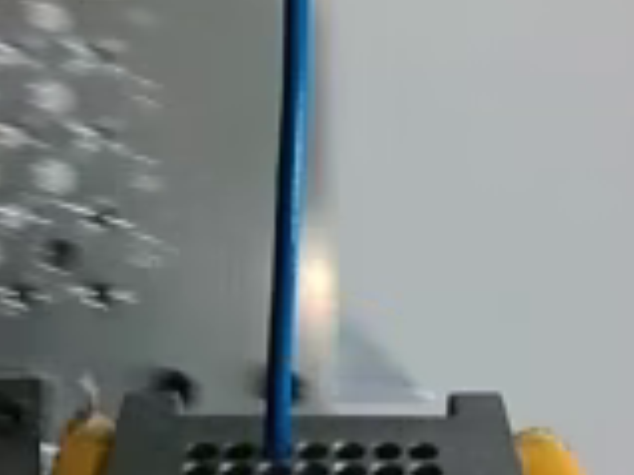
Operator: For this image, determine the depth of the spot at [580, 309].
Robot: 36.2cm
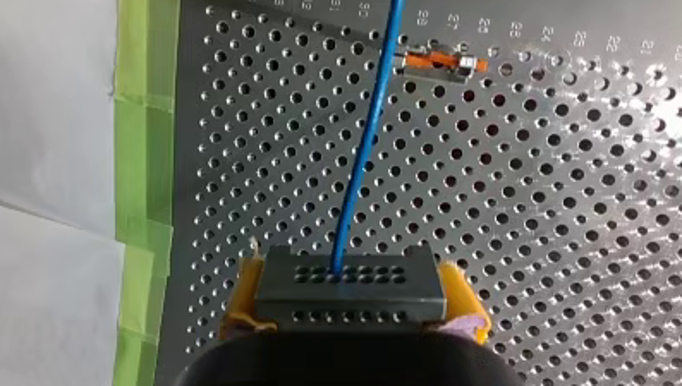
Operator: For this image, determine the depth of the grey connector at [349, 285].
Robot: 11.5cm
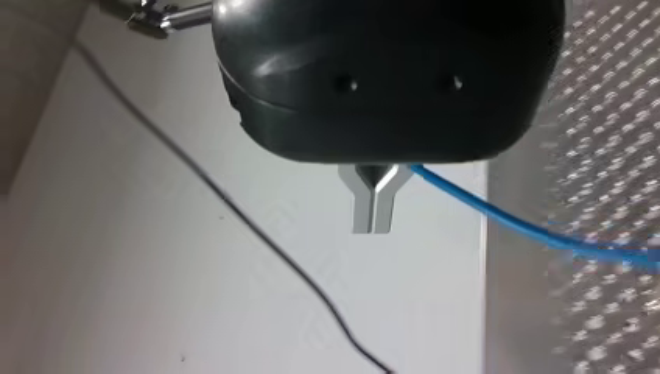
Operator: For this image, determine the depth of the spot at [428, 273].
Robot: 38.3cm
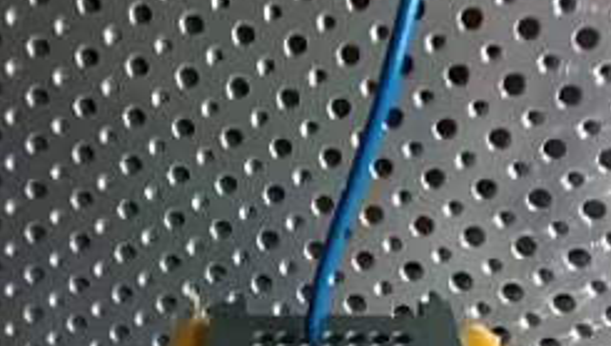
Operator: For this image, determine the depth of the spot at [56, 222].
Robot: 32.2cm
